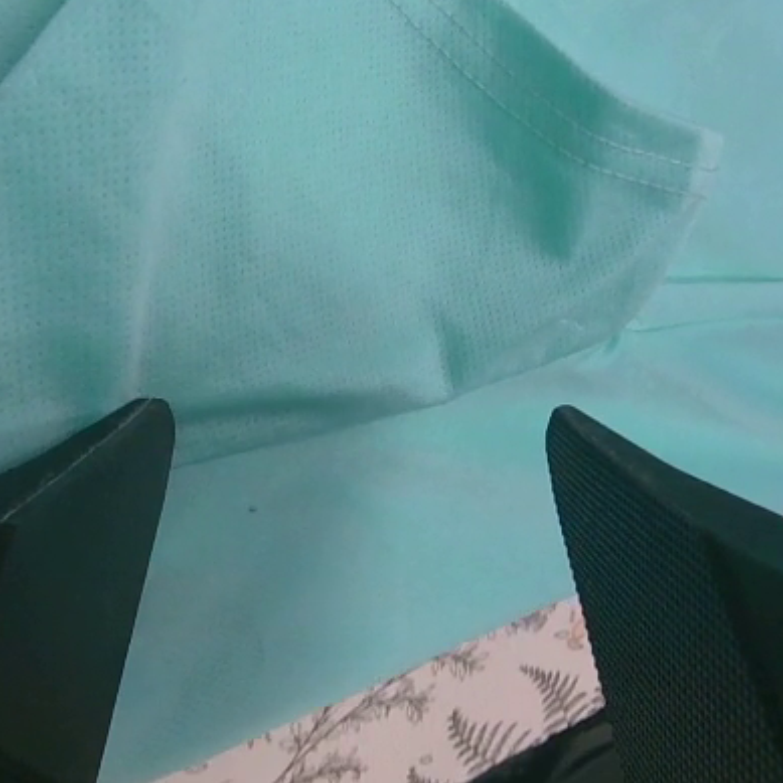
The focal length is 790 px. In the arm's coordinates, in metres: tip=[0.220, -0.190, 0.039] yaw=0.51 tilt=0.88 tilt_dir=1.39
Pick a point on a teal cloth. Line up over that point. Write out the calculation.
Teal cloth: at (371, 149)
Where the gripper would land: (292, 395)
Error right in the picture: about 0.022 m
Error up in the picture: about 0.050 m
Picture right, in the arm's axes = (cos(yaw), sin(yaw)) = (cos(0.51), sin(0.51)) = (0.873, 0.488)
Picture up, in the arm's axes = (-sin(yaw), cos(yaw)) = (-0.488, 0.873)
Move = error right * picture right + error up * picture up = 0.022 * (0.873, 0.488) + 0.050 * (-0.488, 0.873) = (-0.005, 0.054) m
Goal = tip + move = (0.220, -0.190) + (-0.005, 0.054) = (0.215, -0.136) m
Length of the move = sqrt((-0.005)^2 + 0.054^2) = 0.054 m
Lined up before the move (within 0.02 m)? 0.054 >= 0.02, so no
